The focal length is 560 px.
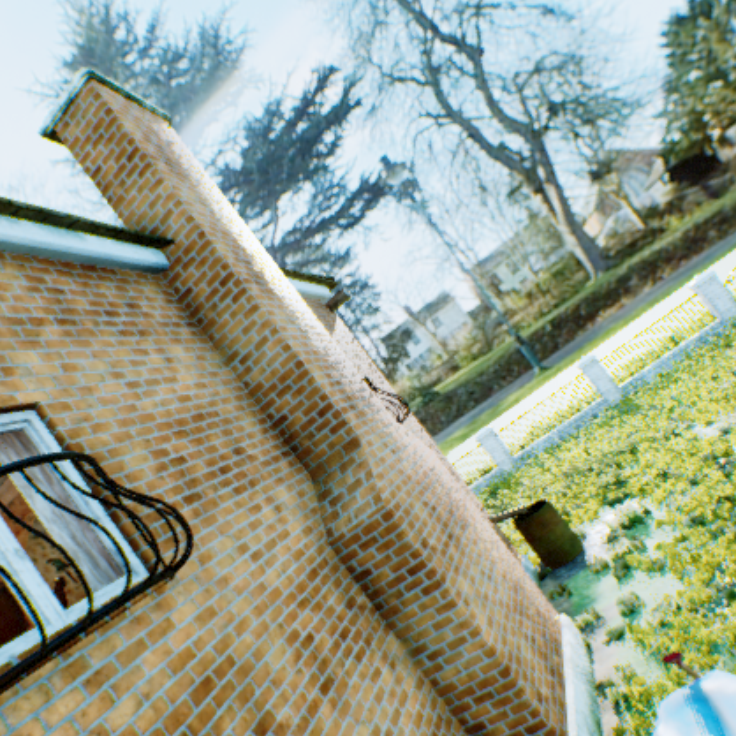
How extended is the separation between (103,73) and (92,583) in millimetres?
79094

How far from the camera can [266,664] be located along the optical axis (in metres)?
4.52

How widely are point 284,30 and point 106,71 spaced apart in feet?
69.6

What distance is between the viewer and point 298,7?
224 feet

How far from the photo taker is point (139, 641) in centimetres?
373

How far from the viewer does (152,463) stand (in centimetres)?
515

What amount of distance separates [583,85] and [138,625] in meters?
76.0

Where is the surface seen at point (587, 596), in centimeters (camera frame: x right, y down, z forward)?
(405, 430, 1033)

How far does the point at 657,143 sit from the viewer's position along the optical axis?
222ft

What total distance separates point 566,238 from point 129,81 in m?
56.6

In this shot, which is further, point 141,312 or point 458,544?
point 458,544

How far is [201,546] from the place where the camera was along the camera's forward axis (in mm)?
4908

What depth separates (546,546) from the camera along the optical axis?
12.5 metres

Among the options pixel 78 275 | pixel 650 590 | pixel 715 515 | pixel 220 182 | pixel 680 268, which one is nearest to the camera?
pixel 78 275

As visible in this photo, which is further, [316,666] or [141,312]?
[141,312]

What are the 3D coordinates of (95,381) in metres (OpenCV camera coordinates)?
(-2.64, 0.15, 5.29)

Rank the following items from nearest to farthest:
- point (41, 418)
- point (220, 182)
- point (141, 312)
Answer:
point (41, 418) < point (141, 312) < point (220, 182)

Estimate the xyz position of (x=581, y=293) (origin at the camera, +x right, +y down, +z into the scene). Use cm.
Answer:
(2732, -903, 7676)

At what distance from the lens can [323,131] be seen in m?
76.1

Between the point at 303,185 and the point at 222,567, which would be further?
the point at 303,185

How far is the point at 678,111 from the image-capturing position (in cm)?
6572

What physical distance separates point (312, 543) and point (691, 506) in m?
7.97

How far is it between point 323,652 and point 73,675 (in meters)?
2.63
